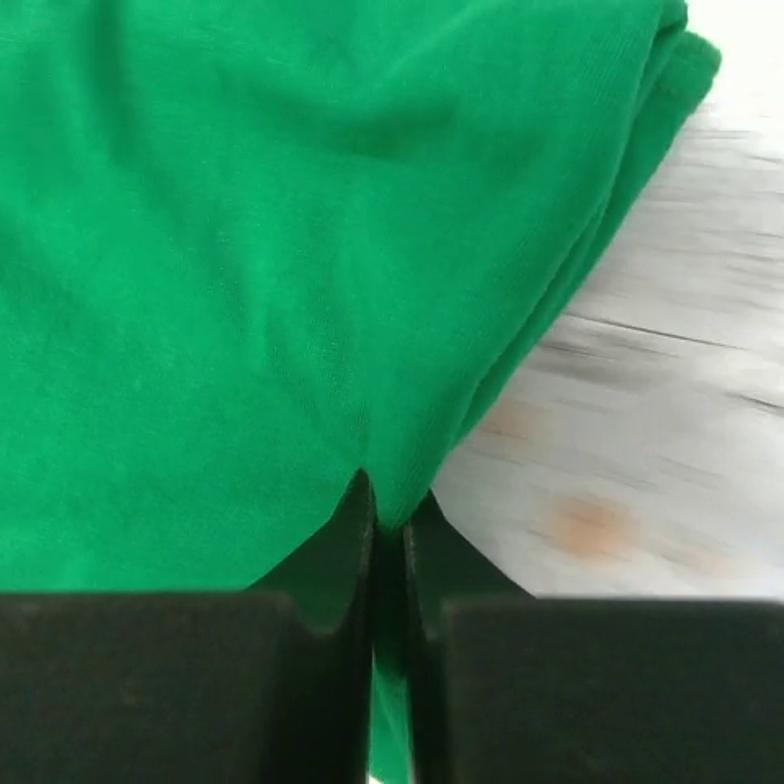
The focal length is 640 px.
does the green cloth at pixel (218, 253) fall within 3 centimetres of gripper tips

Nope

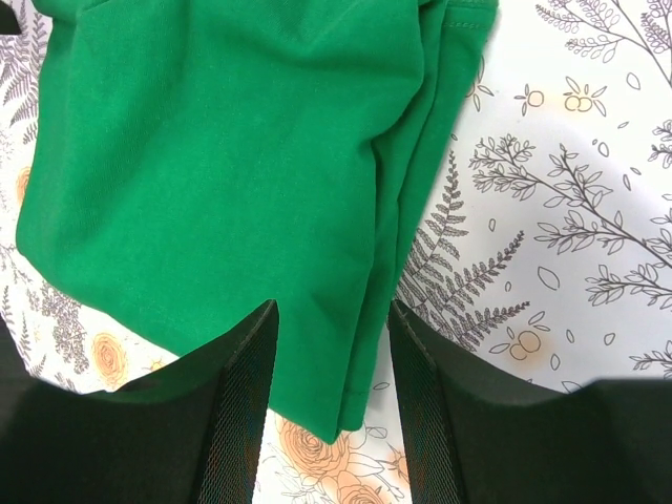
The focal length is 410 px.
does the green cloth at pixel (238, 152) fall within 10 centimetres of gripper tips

Yep

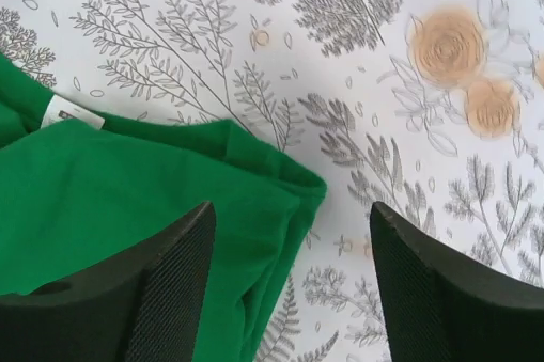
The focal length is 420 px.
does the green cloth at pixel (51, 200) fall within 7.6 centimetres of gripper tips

Nope

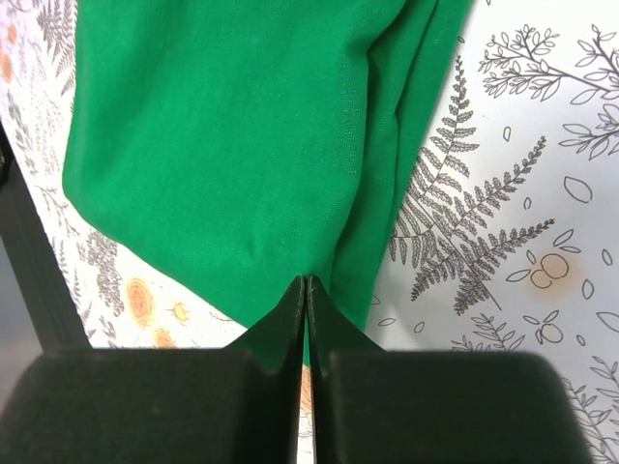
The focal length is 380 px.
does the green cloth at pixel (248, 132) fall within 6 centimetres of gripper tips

Nope

